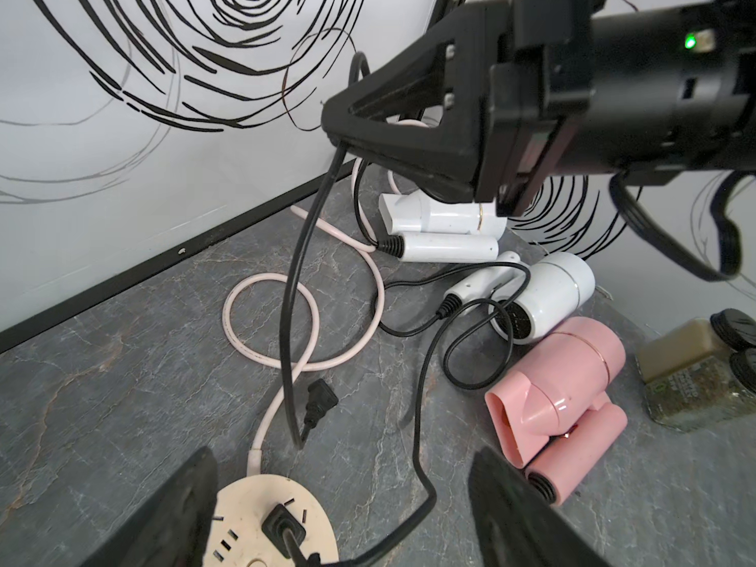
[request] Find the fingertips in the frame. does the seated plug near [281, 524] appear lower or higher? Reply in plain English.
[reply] In the frame, the seated plug near [281, 524] appears lower than the fingertips.
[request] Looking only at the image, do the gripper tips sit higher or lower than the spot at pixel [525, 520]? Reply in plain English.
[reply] In the image, the gripper tips appear higher than the spot at pixel [525, 520].
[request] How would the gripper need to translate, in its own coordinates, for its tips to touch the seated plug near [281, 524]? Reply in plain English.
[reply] Looks like 4.4 centimeters to the left, 16.2 centimeters down and 7.0 centimeters forward.
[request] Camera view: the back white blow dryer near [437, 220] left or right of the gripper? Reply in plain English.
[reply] Pretty sure it's right.
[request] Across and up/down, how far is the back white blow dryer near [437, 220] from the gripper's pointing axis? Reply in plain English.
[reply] To center the back white blow dryer near [437, 220] on the tool axis, the gripper moves 11.4 centimeters to the right and 5.9 centimeters down.
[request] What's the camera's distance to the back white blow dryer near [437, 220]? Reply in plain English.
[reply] Looks like 42.7 centimeters.
